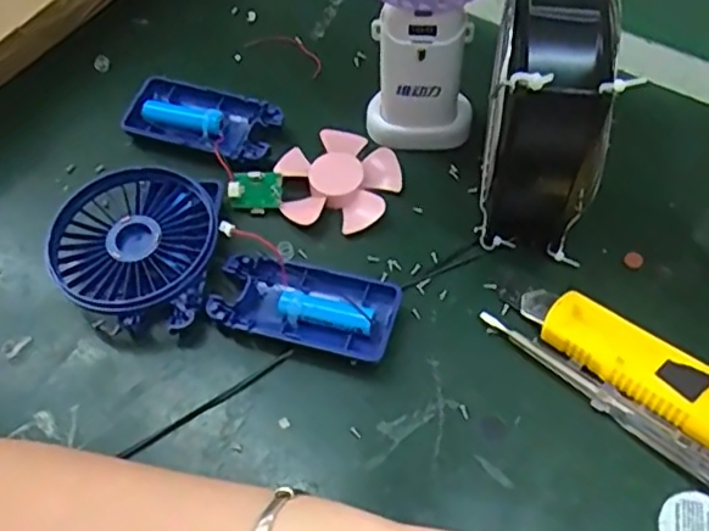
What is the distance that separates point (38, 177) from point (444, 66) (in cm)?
25.8

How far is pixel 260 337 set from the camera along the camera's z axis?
36.1 cm

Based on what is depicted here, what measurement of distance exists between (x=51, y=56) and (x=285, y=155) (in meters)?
0.19

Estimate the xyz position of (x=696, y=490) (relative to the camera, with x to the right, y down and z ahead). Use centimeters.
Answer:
(15.1, 9.9, 31.8)

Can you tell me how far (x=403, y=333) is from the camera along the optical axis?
368 mm

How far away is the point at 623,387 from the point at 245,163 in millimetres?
233

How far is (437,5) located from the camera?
348 millimetres

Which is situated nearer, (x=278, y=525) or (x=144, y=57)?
(x=278, y=525)

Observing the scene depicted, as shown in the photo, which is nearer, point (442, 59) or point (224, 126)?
point (442, 59)

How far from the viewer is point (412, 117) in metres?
0.41

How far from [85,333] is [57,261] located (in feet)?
0.13

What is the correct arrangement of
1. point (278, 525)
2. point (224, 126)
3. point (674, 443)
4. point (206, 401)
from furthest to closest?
point (224, 126)
point (206, 401)
point (674, 443)
point (278, 525)

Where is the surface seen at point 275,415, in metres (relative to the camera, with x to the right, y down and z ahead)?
(-0.038, 0.073, 0.347)

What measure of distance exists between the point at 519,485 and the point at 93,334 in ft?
0.74

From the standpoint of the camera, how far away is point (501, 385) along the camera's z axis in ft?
1.15

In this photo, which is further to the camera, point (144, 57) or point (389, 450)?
point (144, 57)

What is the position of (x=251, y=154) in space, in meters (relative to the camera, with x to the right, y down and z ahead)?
(-0.060, -0.065, 0.417)

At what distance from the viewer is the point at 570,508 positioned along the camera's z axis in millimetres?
319

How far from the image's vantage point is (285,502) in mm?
267

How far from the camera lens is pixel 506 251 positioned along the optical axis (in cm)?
38.8

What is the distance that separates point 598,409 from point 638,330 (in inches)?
1.69

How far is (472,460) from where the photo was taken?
33.3 centimetres

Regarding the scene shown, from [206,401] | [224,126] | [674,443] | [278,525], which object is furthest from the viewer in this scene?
[224,126]
